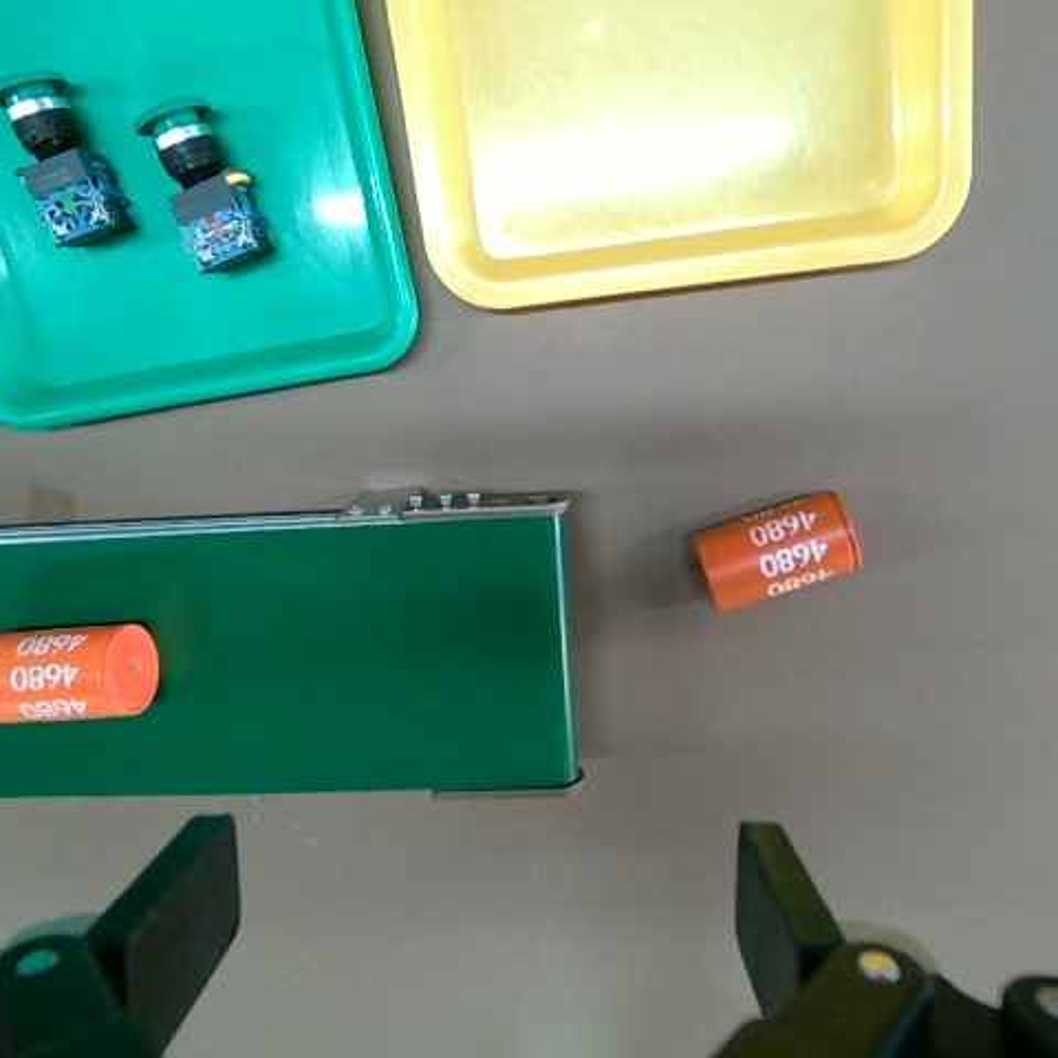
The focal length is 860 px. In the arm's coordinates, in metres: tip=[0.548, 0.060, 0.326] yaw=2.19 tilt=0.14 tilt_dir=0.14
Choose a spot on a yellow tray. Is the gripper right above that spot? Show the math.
Yellow tray: at (607, 144)
Spot straight below the gripper: (559, 525)
Error right in the image: about 0.023 m
Error up in the image: about 0.185 m
Image right, in the arm's axes = (cos(yaw), sin(yaw)) = (cos(2.19), sin(2.19)) = (-0.580, 0.814)
Image up, in the arm's axes = (-sin(yaw), cos(yaw)) = (-0.814, -0.580)
Move = error right * image right + error up * image up = 0.023 * (-0.580, 0.814) + 0.185 * (-0.814, -0.580) = (-0.164, -0.089) m
Goal = tip + move = (0.548, 0.060) + (-0.164, -0.089) = (0.384, -0.029) m
Length of the move = sqrt((-0.164)^2 + (-0.089)^2) = 0.187 m
Lined up (within 0.02 m)? 0.187 >= 0.02, so no
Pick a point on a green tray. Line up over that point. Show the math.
Green tray: at (113, 329)
Spot straight below the gripper: (559, 525)
Error right in the image: about -0.251 m
Error up in the image: about 0.096 m
Image right, in the arm's axes = (cos(yaw), sin(yaw)) = (cos(2.19), sin(2.19)) = (-0.580, 0.814)
Image up, in the arm's axes = (-sin(yaw), cos(yaw)) = (-0.814, -0.580)
Move = error right * image right + error up * image up = -0.251 * (-0.580, 0.814) + 0.096 * (-0.814, -0.580) = (0.067, -0.260) m
Goal = tip + move = (0.548, 0.060) + (0.067, -0.260) = (0.615, -0.200) m
Length of the move = sqrt(0.067^2 + (-0.260)^2) = 0.268 m
Lined up to begin with (within 0.02 m)? 0.268 >= 0.02, so no
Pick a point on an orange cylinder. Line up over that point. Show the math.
Orange cylinder: at (98, 671)
Spot straight below the gripper: (559, 525)
Error right in the image: about -0.223 m
Error up in the image: about -0.065 m
Image right, in the arm's axes = (cos(yaw), sin(yaw)) = (cos(2.19), sin(2.19)) = (-0.580, 0.814)
Image up, in the arm's axes = (-sin(yaw), cos(yaw)) = (-0.814, -0.580)
Move = error right * image right + error up * image up = -0.223 * (-0.580, 0.814) + (-0.065) * (-0.814, -0.580) = (0.182, -0.144) m
Goal = tip + move = (0.548, 0.060) + (0.182, -0.144) = (0.730, -0.084) m
Length of the move = sqrt(0.182^2 + (-0.144)^2) = 0.232 m
Lined up to begin with (within 0.02 m)? 0.232 >= 0.02, so no
